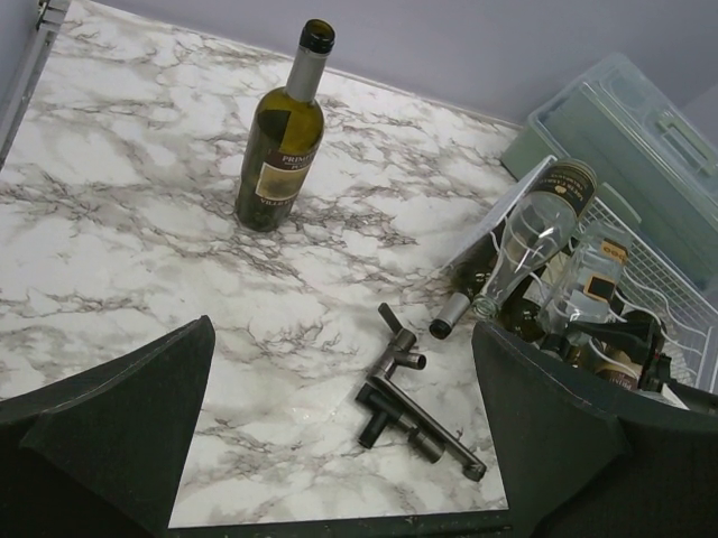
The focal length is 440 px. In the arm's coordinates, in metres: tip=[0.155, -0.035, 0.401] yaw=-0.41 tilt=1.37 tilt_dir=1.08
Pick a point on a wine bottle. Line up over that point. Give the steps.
Wine bottle: at (287, 126)
Going straight down, the gripper lands at: (222, 447)
Error right in the picture ≈ 0.004 m
Error up in the picture ≈ 0.284 m
Picture right, in the arm's axes = (cos(yaw), sin(yaw)) = (cos(-0.41), sin(-0.41)) = (0.917, -0.399)
Picture up, in the arm's axes = (-sin(yaw), cos(yaw)) = (0.399, 0.917)
Move = error right * picture right + error up * picture up = 0.004 * (0.917, -0.399) + 0.284 * (0.399, 0.917) = (0.117, 0.259) m
Target = tip + move = (0.155, -0.035) + (0.117, 0.259) = (0.272, 0.224) m
Length of the move = sqrt(0.117^2 + 0.259^2) = 0.284 m
Lined up before moving (within 0.02 m)? 0.284 >= 0.02, so no
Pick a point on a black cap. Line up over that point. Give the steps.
Black cap: at (318, 34)
Going straight down, the gripper lands at: (222, 447)
Error right in the picture ≈ 0.006 m
Error up in the picture ≈ 0.296 m
Picture right, in the arm's axes = (cos(yaw), sin(yaw)) = (cos(-0.41), sin(-0.41)) = (0.917, -0.399)
Picture up, in the arm's axes = (-sin(yaw), cos(yaw)) = (0.399, 0.917)
Move = error right * picture right + error up * picture up = 0.006 * (0.917, -0.399) + 0.296 * (0.399, 0.917) = (0.124, 0.269) m
Target = tip + move = (0.155, -0.035) + (0.124, 0.269) = (0.279, 0.234) m
Length of the move = sqrt(0.124^2 + 0.269^2) = 0.296 m
Lined up before moving (within 0.02 m)? 0.296 >= 0.02, so no
